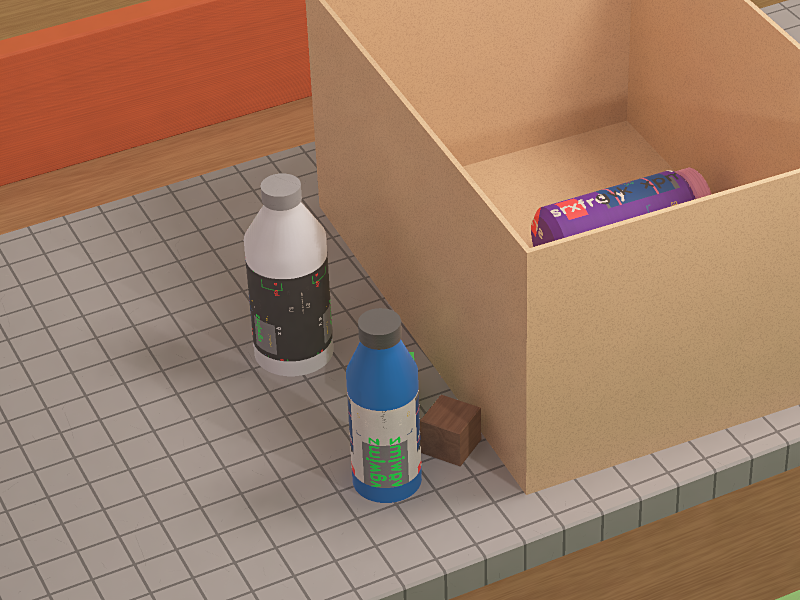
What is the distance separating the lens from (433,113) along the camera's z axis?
74.43 inches

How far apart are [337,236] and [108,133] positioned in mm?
1598

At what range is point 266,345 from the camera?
5.623 feet

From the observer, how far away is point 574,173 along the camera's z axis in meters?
1.923

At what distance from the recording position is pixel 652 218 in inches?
59.24

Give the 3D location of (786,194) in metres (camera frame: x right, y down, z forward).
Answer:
(0.269, -0.074, 1.545)

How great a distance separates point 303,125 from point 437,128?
1592 mm

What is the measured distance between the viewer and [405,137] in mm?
1641

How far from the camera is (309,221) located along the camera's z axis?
65.55 inches

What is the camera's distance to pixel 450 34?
1850 millimetres

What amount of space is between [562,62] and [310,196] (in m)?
0.247

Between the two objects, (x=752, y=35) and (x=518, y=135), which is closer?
(x=752, y=35)

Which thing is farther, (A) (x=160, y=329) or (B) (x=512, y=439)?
(A) (x=160, y=329)

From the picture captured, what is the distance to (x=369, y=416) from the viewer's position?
1.560 meters

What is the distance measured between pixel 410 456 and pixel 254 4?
190.1 centimetres

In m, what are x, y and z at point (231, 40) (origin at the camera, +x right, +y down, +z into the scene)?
(-0.259, -0.399, 3.410)

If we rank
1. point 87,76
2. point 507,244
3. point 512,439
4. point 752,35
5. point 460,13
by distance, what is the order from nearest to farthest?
1. point 507,244
2. point 512,439
3. point 752,35
4. point 460,13
5. point 87,76
